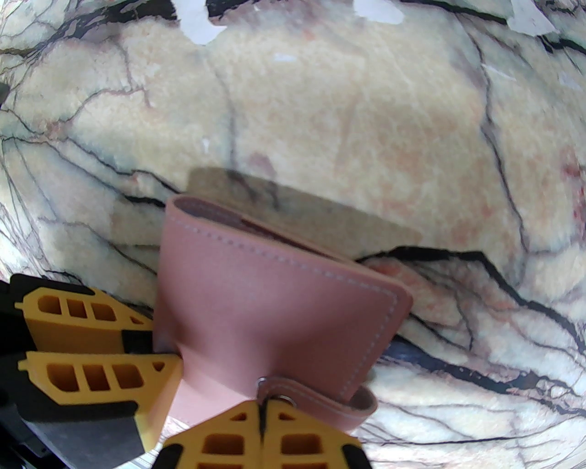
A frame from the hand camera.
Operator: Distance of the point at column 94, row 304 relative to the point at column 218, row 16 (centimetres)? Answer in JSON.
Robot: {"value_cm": 11.4}
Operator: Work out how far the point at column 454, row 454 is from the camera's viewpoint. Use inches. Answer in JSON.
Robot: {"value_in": 3.9}
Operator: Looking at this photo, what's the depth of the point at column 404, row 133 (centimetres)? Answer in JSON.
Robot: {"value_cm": 7.2}
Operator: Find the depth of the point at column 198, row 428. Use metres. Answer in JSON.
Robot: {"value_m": 0.066}
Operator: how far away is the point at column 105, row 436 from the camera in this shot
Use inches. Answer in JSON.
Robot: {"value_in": 2.6}
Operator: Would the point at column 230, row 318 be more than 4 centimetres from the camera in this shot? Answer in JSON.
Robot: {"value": true}
